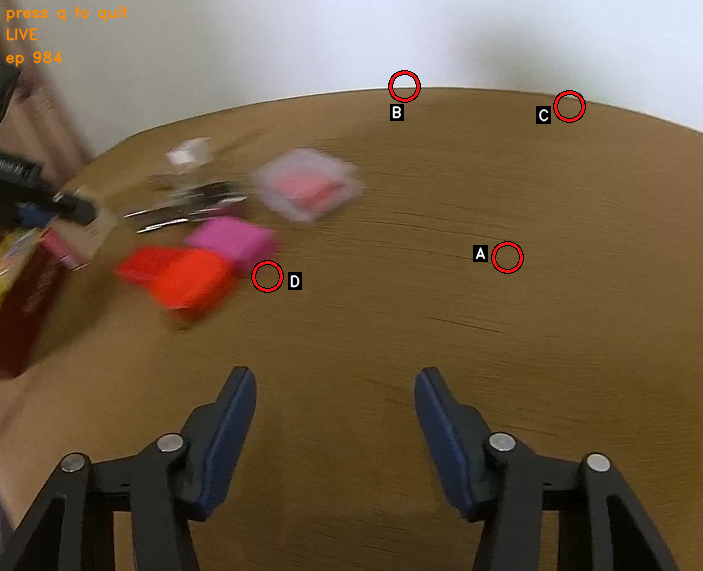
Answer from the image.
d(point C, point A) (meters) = 0.303
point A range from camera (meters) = 0.212
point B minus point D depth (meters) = 0.202
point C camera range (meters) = 0.338
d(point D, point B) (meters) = 0.375
